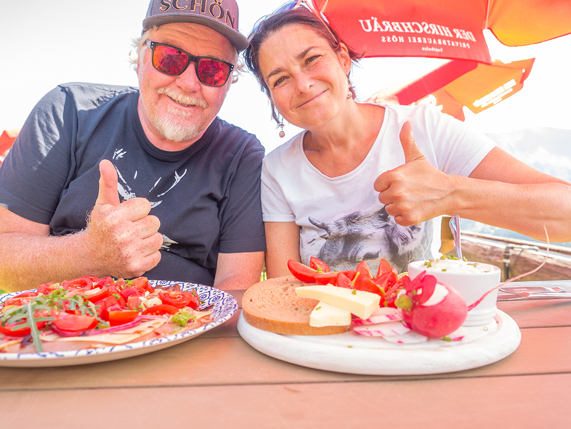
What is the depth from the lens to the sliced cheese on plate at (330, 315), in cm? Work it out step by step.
Edges: (309, 315), (351, 315)
True size across the view ≈ 3.0 cm
Size in pixels = 351 − 309 = 42 px
Focal length ≈ 410 px
Distance from the camera = focal length × true size ÷ size in pixels = 410 × 3.0 ÷ 42 = 29.3 cm
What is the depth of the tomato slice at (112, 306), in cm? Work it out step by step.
Edges: (98, 315), (121, 297)
True size across the view ≈ 2.3 cm
Size in pixels = √((121 − 98)² + (315 − 297)²) = 29 px
Distance from the camera = focal length × true size ÷ size in pixels = 410 × 2.3 ÷ 29 = 32.5 cm
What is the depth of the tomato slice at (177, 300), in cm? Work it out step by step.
Edges: (158, 296), (192, 297)
True size across the view ≈ 3.0 cm
Size in pixels = √((192 − 158)² + (297 − 296)²) = 34 px
Distance from the camera = focal length × true size ÷ size in pixels = 410 × 3.0 ÷ 34 = 36.2 cm
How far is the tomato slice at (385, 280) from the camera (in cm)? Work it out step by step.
Edges: (379, 285), (394, 272)
True size across the view ≈ 1.8 cm
Size in pixels = √((394 − 379)² + (285 − 272)²) = 20 px
Distance from the camera = focal length × true size ÷ size in pixels = 410 × 1.8 ÷ 20 = 36.9 cm
